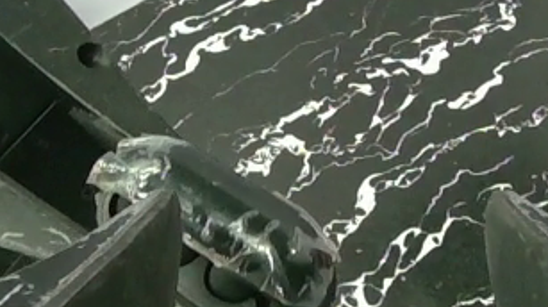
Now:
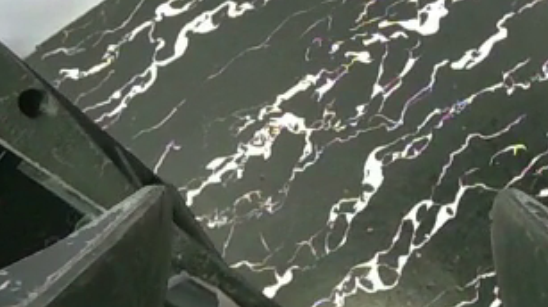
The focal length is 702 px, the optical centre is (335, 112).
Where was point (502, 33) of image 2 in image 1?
[497, 79]
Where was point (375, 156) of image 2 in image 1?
[369, 182]
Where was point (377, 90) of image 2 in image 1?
[376, 121]
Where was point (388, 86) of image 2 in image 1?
[386, 118]
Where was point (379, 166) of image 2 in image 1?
[372, 192]
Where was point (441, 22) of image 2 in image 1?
[442, 64]
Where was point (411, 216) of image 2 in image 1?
[399, 242]
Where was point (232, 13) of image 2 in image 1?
[244, 36]
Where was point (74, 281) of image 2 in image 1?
on the gripper
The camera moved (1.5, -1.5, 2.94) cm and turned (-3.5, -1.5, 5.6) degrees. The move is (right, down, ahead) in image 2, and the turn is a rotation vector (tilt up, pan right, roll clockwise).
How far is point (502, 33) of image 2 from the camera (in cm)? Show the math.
Match in image 1: (497, 79)
Lens distortion: small
Corrected for the turn = (497, 79) rotated by (3.5, 1.5, -5.6) degrees = (511, 19)
Shift in y = 19 - 33 = -14 px
Pixels from centre = 19 - 112 = -93 px
Depth = (focal length * move down - pixels from centre * move ahead) / shift = (702 * (-1.5) - (-93) * 2.94) / (-14) = (-1053 - (-273.42)) / (-14) = -779.58 / (-14) = 55.7 cm
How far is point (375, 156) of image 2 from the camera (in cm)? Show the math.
Match in image 1: (369, 182)
Lens distortion: small
Corrected for the turn = (369, 182) rotated by (3.5, 1.5, -5.6) degrees = (392, 135)
Shift in y = 135 - 156 = -21 px
Pixels from centre = 135 - 112 = 23 px
Depth = (focal length * move down - pixels from centre * move ahead) / shift = (702 * (-1.5) - 23 * 2.94) / (-21) = (-1053 - 67.62) / (-21) = -1120.62 / (-21) = 53.4 cm
